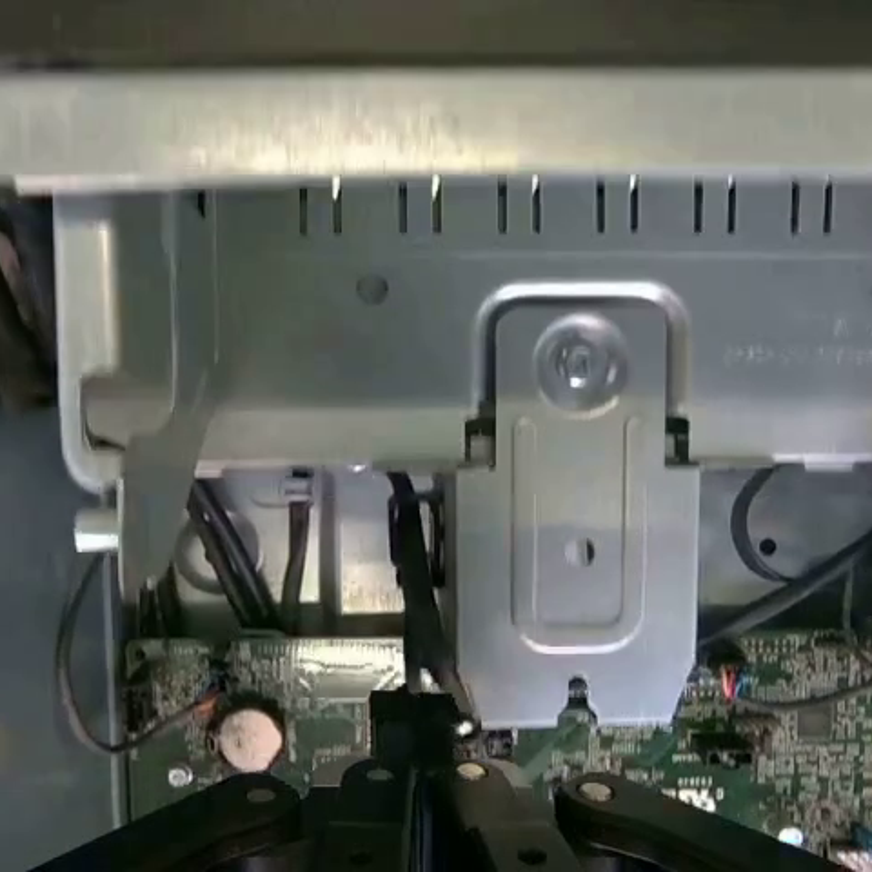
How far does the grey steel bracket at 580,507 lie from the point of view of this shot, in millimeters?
143 mm

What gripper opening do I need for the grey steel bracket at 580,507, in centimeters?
4.8 cm

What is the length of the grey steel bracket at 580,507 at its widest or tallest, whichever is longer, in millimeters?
79 mm

